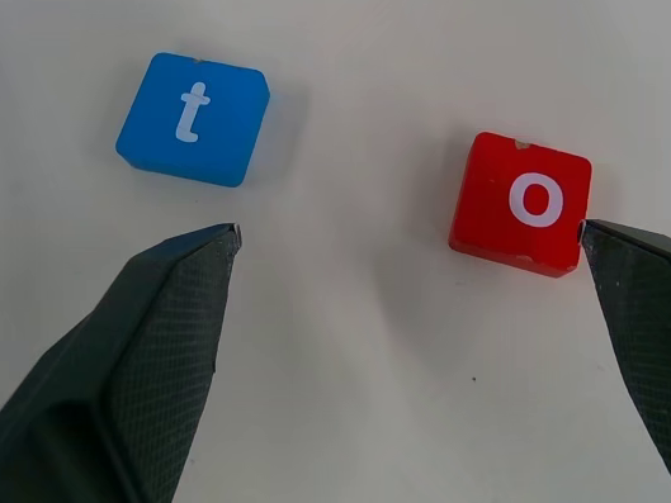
Prompt: How wide does the blue block measure? Measure in cm. Just the number.
Response: 3.6

Prompt: Let me know the depth of the blue block. Measure in cm. Just the number.
Response: 13.8

